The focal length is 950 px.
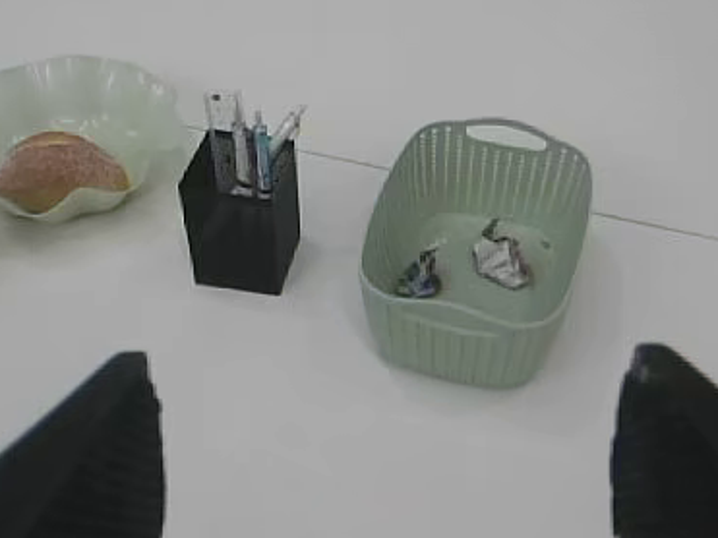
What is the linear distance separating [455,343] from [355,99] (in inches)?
14.82

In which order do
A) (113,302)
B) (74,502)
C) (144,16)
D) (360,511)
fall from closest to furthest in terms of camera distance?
(74,502) < (360,511) < (113,302) < (144,16)

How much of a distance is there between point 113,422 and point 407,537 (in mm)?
555

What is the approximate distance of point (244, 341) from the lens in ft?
2.440

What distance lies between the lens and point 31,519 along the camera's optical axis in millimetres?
84

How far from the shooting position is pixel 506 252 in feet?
2.529

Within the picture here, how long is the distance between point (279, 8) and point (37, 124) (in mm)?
311

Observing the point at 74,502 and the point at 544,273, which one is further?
the point at 544,273

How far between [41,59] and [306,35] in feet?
0.919

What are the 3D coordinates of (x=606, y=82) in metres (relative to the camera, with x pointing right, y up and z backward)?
(0.257, 0.193, -0.965)

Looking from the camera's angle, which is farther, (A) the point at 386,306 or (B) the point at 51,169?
(B) the point at 51,169

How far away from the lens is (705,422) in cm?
9.6

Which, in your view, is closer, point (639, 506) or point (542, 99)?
point (639, 506)

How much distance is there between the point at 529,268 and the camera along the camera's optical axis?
789 mm

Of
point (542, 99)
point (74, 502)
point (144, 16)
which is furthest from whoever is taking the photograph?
point (144, 16)

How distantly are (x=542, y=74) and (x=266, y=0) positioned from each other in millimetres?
334

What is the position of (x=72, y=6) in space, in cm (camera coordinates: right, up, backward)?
(-32.4, 29.7, -106.7)

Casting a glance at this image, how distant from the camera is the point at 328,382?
71.5cm

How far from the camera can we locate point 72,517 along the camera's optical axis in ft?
0.300

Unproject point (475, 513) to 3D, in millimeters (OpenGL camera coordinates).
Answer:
(76, -159, -641)

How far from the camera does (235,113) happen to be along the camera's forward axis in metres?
0.713

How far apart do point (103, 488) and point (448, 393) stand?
61.8 centimetres

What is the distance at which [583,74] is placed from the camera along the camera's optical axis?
0.976 m
